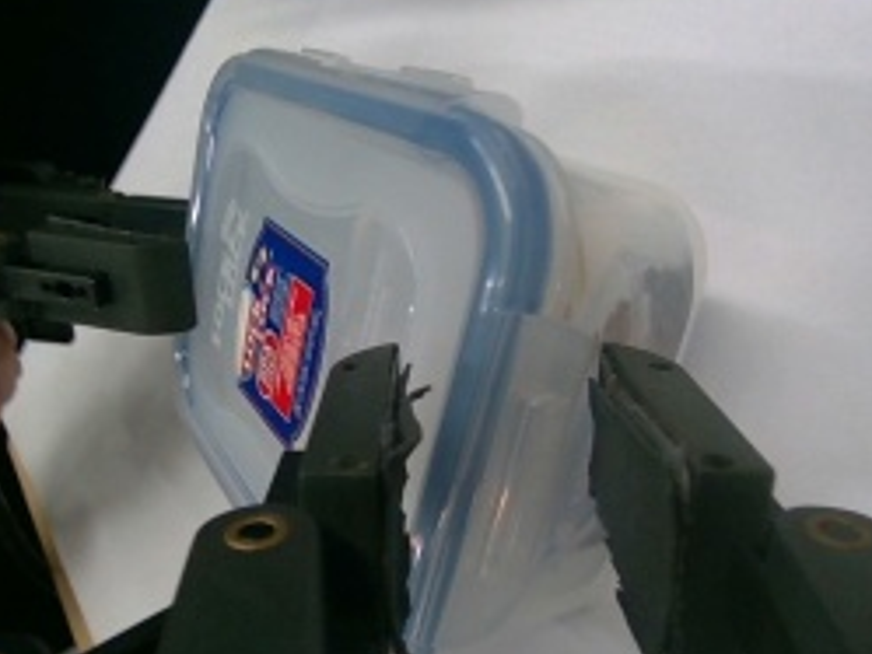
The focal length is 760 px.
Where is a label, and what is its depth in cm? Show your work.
Location: (285, 292)
Endpoints: (276, 431), (290, 235)
Span in pixels = √((290 − 276)² + (431 − 235)²) = 196 px
True span ≈ 4.2 cm
Distance from the camera = focal length × true span ÷ span in pixels = 760 × 4.2 ÷ 196 = 16.3 cm
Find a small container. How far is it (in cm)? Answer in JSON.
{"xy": [397, 225], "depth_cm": 11.6}
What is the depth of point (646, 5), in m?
0.195
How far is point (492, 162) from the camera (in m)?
0.096
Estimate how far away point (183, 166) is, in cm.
38.9
